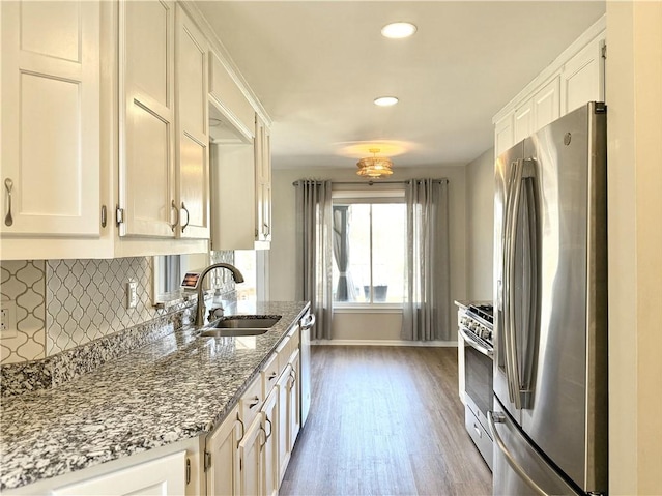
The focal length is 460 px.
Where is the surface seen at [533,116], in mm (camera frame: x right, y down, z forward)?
(1303, -849, 2942)

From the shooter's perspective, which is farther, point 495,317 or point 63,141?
point 495,317

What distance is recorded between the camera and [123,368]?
1791mm

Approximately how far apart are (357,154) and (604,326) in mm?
4254

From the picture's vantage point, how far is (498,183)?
2.09 m

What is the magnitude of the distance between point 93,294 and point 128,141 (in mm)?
721

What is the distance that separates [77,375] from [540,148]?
6.15ft

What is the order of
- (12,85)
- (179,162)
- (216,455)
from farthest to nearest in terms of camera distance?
(179,162) → (216,455) → (12,85)

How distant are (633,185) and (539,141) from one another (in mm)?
533

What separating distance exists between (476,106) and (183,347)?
2.71 meters

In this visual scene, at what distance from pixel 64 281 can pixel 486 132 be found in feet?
12.6

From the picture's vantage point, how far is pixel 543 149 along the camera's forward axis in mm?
1649

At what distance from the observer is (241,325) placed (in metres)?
3.14

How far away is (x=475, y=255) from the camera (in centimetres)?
591

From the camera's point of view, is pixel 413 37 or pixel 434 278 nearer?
pixel 413 37

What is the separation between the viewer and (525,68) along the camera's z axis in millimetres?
2708

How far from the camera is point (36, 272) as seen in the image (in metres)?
1.51

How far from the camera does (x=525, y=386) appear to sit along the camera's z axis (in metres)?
1.74

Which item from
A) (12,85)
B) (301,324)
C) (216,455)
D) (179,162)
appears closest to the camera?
(12,85)

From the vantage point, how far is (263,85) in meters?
3.00

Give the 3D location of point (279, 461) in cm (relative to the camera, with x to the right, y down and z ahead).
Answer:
(-28, 115, 246)

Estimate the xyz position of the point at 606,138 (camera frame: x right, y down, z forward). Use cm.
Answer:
(83, -33, 137)

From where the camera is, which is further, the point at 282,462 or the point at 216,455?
the point at 282,462
